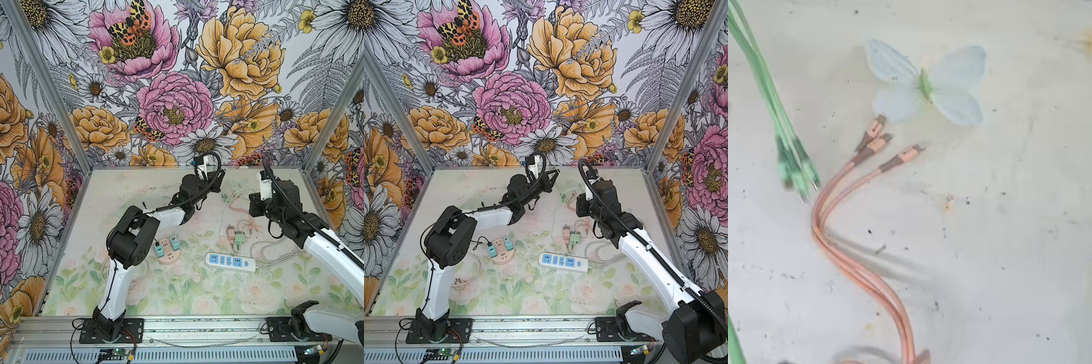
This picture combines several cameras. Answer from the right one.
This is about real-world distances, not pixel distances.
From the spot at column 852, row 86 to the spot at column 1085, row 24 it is 21.7 centimetres.
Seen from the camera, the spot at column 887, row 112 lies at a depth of 41.6 centimetres.
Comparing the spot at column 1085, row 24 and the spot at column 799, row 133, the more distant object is the spot at column 1085, row 24.
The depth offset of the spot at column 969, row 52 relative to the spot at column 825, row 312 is 11.0 centimetres.
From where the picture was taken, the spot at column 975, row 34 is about 46.2 centimetres away.
